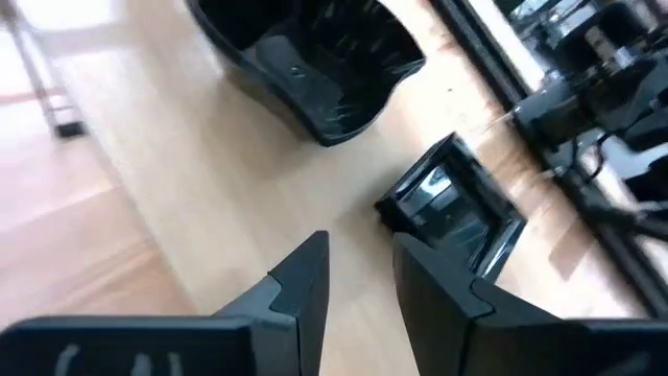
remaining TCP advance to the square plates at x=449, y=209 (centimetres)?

Approx. 6.7 centimetres.

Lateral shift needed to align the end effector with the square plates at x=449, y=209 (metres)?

0.049 metres to the right.

